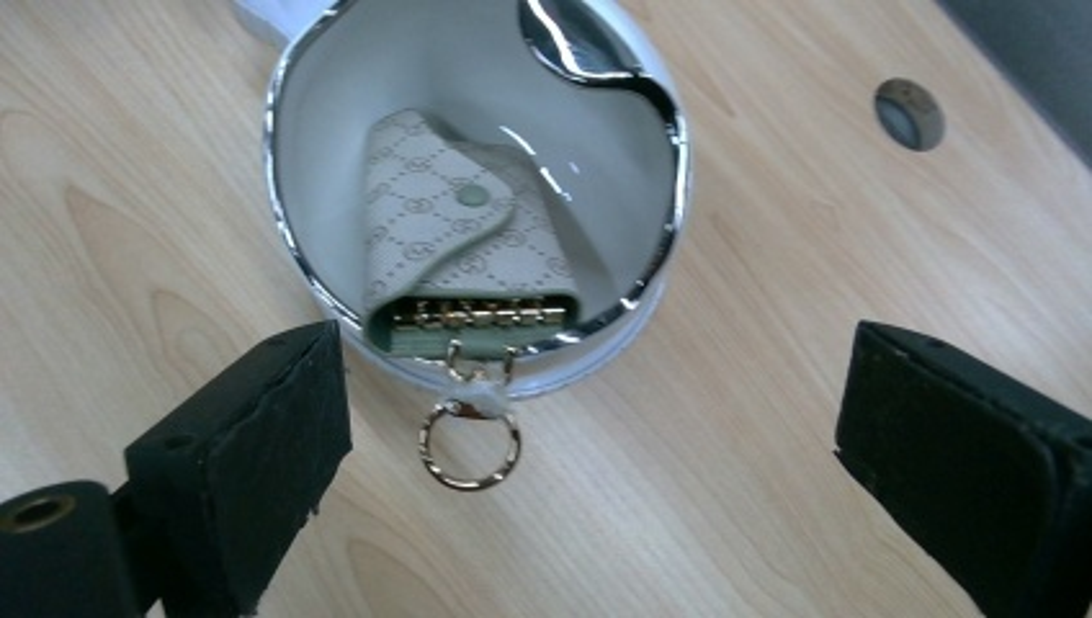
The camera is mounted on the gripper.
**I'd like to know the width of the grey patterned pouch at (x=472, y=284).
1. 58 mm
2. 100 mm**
1.

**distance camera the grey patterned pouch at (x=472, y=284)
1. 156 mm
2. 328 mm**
1.

